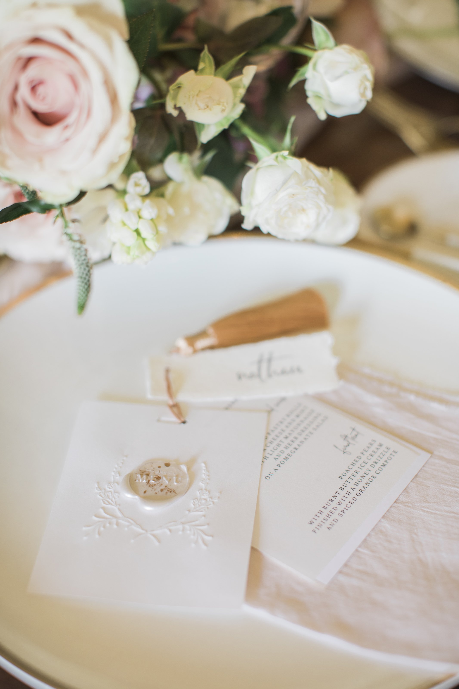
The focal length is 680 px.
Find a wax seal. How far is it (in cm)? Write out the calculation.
Location: (157, 481)
Edge pixels: (122, 486), (189, 477)
Size in the image = sqrt((189 - 122)^2 + (486 - 477)^2) = 68 px
Real size ≈ 3.1 cm
Distance = focal length * real size / size in the image = 680 * 3.1 / 68 = 31.0 cm
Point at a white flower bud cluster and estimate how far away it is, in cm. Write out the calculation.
Location: (137, 222)
Edge pixels: (131, 262), (144, 172)
Size in the image = sqrt((144 - 131)^2 + (262 - 172)^2) = 91 px
Real size ≈ 4.4 cm
Distance = focal length * real size / size in the image = 680 * 4.4 / 91 = 32.9 cm
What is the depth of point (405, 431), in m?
0.33
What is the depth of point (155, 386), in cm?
35.7
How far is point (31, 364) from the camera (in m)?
0.37
